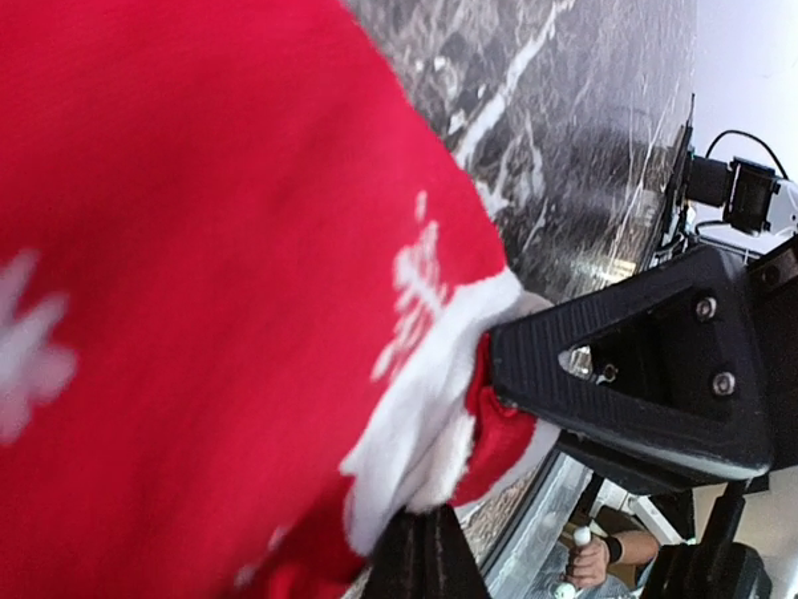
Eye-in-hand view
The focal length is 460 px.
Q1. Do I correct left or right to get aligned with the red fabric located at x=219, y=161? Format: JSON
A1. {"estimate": "left"}

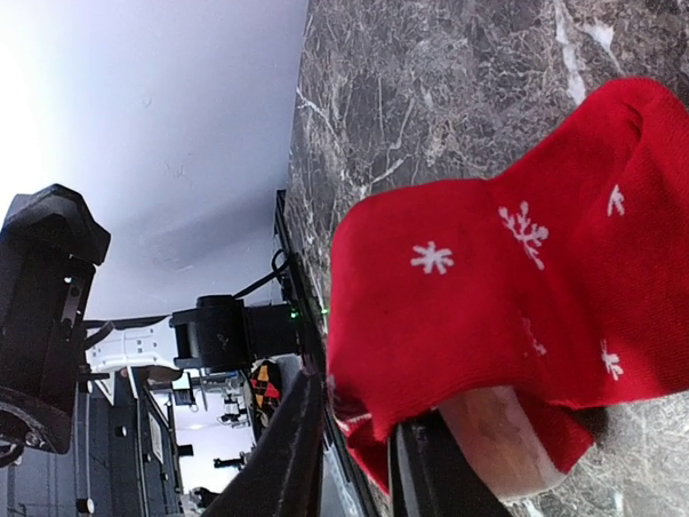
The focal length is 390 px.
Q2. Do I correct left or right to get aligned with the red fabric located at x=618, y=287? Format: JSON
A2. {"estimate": "right"}

